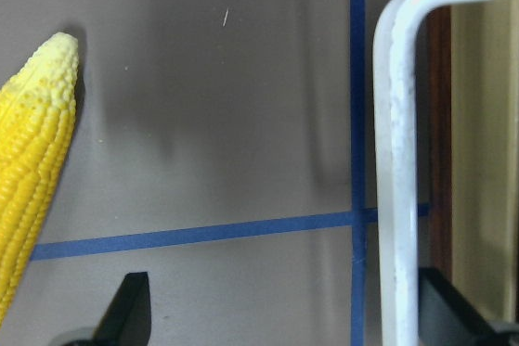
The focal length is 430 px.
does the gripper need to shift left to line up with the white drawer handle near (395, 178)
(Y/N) N
